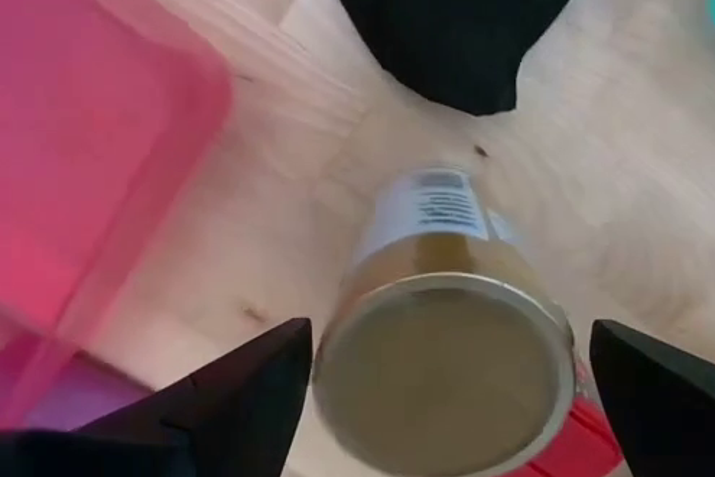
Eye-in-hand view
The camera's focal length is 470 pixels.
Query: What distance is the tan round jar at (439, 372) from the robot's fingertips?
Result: 0.01 m
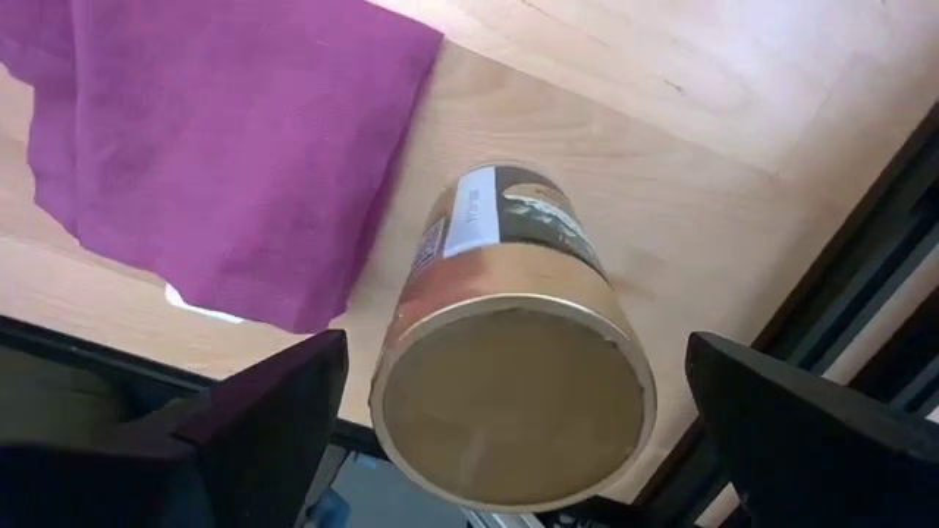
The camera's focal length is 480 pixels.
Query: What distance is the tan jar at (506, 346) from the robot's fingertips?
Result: 0.02 m
